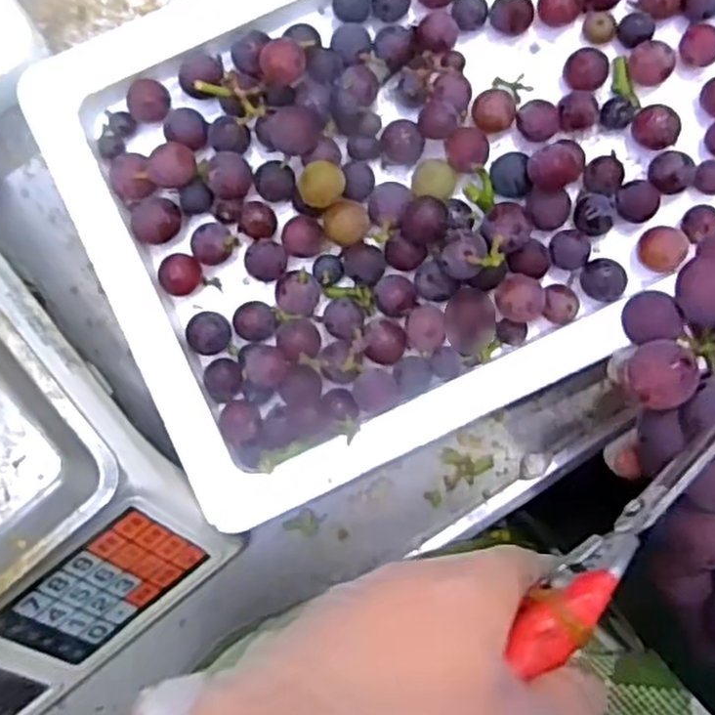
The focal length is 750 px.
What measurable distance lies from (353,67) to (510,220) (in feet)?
0.443

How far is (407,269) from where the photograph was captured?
1.470 ft

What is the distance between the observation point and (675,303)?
31.5cm

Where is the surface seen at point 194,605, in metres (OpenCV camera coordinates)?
(-0.100, 0.150, 0.479)

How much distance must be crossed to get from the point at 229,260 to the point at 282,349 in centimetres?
7.2

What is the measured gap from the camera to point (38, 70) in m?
0.439

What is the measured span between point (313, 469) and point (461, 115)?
0.758 feet

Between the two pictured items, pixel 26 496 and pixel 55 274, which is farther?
pixel 55 274

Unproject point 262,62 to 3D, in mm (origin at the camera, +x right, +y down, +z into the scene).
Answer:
(-56, -175, 431)

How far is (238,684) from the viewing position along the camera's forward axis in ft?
0.644

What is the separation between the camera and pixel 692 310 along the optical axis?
310 mm

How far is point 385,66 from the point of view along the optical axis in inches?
18.06

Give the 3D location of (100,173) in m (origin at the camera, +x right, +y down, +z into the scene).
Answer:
(-0.154, -0.111, 0.445)

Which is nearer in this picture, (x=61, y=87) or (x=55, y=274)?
(x=61, y=87)

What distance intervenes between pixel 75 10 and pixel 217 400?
277 millimetres

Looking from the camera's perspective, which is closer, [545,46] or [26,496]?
[26,496]

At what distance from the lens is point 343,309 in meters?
0.448

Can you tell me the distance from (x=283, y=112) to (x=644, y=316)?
236mm

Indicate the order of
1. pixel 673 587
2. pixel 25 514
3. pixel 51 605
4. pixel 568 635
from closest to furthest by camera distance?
1. pixel 568 635
2. pixel 673 587
3. pixel 25 514
4. pixel 51 605

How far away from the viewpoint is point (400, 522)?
486mm

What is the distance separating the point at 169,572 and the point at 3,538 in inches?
4.04

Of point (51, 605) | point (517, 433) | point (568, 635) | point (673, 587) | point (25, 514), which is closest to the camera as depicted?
point (568, 635)

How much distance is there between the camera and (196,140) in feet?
1.477
